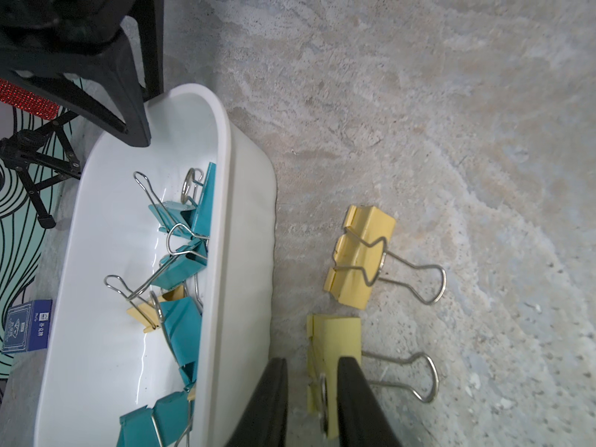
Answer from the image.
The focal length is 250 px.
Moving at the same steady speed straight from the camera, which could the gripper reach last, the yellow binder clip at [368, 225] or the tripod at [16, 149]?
The tripod

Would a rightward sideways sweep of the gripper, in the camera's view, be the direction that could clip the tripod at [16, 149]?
No

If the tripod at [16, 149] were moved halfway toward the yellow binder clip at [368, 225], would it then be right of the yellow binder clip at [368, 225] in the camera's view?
No

